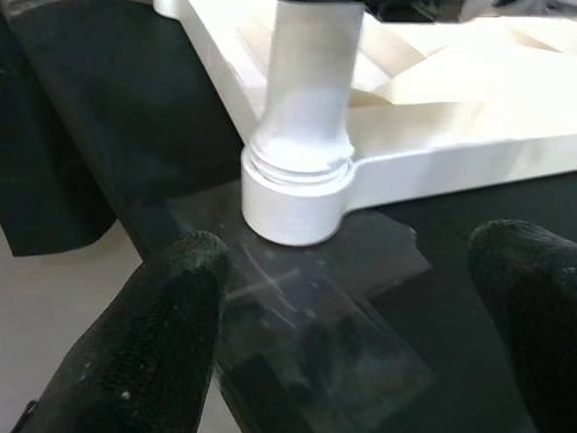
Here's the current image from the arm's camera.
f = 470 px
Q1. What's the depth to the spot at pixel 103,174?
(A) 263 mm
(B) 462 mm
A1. A

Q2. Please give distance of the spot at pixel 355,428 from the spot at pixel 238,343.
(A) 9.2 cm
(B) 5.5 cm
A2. B

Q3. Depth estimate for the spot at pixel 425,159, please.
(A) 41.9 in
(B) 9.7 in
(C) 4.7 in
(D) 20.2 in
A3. B

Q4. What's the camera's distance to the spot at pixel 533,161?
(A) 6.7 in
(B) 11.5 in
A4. B

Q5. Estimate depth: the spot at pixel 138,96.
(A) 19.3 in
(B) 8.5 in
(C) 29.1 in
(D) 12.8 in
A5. D

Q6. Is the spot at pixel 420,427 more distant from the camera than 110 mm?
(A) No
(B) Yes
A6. B

